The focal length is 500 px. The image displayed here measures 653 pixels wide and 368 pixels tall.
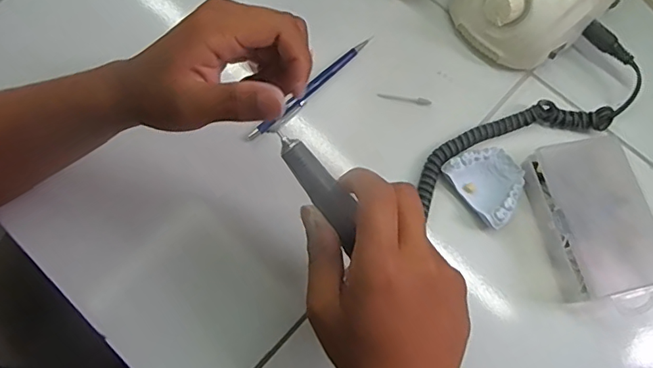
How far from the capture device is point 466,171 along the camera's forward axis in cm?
40.0

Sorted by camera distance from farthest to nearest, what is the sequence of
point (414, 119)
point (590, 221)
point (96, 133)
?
point (414, 119)
point (590, 221)
point (96, 133)

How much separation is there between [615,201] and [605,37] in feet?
0.465

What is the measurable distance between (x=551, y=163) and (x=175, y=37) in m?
0.300

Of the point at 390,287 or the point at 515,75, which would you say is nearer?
the point at 390,287

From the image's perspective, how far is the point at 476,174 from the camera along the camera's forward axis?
0.404 m

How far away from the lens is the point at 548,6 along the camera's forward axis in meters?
0.391

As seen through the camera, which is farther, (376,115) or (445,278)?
(376,115)

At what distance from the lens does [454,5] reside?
1.424ft

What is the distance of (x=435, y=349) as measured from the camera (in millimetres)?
270

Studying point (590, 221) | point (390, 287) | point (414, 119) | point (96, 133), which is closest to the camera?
point (390, 287)

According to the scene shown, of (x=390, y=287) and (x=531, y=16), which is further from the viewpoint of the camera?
(x=531, y=16)

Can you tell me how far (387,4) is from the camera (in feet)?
1.515

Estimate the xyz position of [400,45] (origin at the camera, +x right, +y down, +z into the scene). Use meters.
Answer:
(0.067, -0.125, 0.450)

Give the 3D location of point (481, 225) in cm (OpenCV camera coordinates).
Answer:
(12.4, 3.3, 40.0)

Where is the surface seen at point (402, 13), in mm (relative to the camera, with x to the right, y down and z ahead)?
(70, -157, 460)

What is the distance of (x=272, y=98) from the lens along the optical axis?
259mm

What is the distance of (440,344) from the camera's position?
0.272 m

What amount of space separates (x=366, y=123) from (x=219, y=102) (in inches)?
7.30

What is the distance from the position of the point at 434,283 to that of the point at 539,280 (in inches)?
6.48

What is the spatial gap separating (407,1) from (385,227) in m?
0.278

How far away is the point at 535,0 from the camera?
39.2 cm

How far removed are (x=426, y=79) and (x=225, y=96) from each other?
22.9 cm
